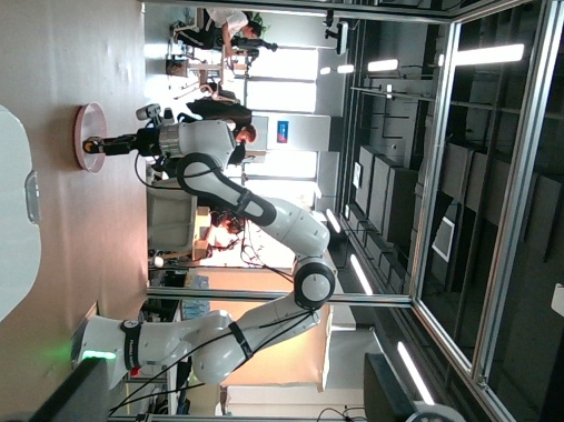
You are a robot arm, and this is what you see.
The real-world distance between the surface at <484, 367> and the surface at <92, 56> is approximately 1.45 meters.
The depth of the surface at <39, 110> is 0.83 meters.
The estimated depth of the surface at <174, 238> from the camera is 2.45 meters.
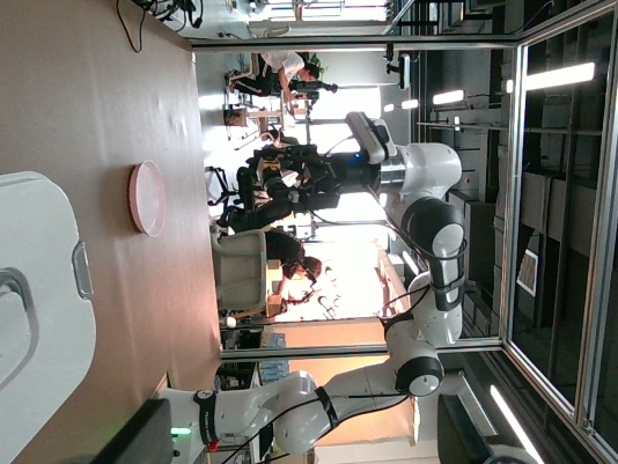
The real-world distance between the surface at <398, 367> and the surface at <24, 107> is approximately 0.78 meters.
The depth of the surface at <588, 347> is 1.18 meters.
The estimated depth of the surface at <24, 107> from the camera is 0.68 meters.
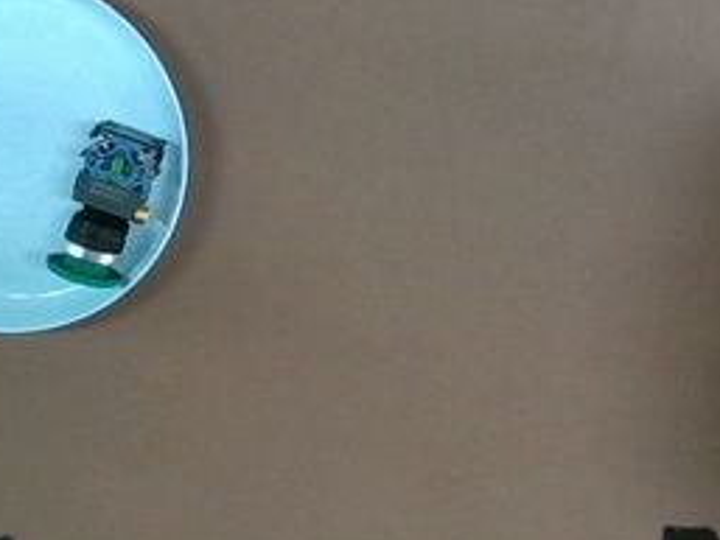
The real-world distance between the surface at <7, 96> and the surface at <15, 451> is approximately 0.19 meters.
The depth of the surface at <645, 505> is 0.60 meters.
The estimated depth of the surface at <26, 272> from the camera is 0.57 meters.
